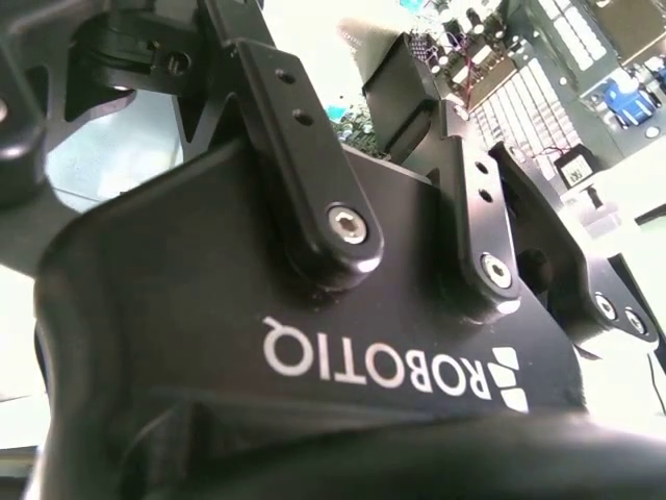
- Depth check: which is nearer the camera, the spot at pixel x=599, y=129 or the spot at pixel x=452, y=96?
- The spot at pixel x=599, y=129, I think.
- Is the spot at pixel x=209, y=313 less than 3.9cm from the camera?
- No
- Estimate depth: the spot at pixel x=269, y=84.
- I'd estimate 9.0cm.
- Estimate the distance from the camera to the spot at pixel x=128, y=222.
- Somewhere near 6.6cm.
- Looking at this photo, is the spot at pixel x=201, y=16 or the spot at pixel x=299, y=221 farther from where the picture was taken?
- The spot at pixel x=201, y=16 is the more distant one.
- Determine the distance from the spot at pixel x=128, y=222 to the spot at pixel x=599, y=129.
- Close to 23.0cm.
